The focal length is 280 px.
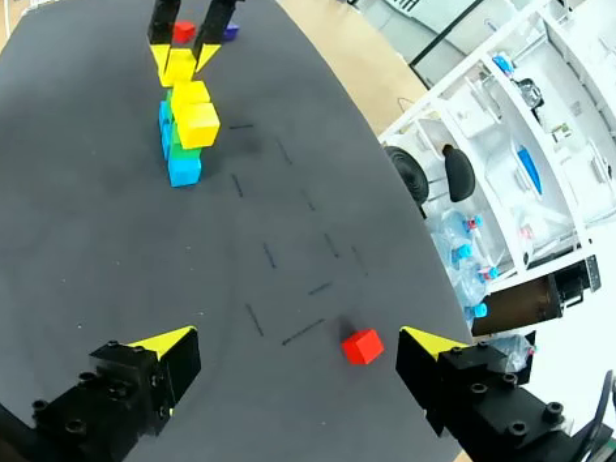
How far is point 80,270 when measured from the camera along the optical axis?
19.5 centimetres

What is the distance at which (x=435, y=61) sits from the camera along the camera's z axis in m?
2.56

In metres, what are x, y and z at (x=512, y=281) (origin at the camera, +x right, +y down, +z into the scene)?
(1.085, 0.263, 1.156)

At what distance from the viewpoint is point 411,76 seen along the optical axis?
8.545ft

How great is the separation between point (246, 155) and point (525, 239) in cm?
155.3

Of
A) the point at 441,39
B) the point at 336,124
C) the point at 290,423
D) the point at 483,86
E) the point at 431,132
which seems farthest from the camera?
the point at 441,39

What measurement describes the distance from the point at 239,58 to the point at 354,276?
0.40 m

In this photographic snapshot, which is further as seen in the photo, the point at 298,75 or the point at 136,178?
the point at 298,75

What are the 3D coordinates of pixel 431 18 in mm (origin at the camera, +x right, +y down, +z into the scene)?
(1436, -2492, 2271)

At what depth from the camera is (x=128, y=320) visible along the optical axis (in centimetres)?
20.5

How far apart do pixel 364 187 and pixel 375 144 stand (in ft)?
0.37

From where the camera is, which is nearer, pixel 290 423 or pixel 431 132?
pixel 290 423

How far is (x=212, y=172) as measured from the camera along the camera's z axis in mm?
301

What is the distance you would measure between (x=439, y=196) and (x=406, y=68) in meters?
2.24

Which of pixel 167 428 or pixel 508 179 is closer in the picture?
pixel 167 428

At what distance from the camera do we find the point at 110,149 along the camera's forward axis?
9.75 inches

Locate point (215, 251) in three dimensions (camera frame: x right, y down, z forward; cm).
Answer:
(-9.4, 2.1, 27.2)

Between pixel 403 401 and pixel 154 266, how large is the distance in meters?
0.35

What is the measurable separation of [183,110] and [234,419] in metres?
0.29

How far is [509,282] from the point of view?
45.93 inches

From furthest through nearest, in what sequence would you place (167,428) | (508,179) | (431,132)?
(431,132) → (508,179) → (167,428)

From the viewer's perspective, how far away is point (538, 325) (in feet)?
4.03

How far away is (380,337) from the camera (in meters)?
0.33
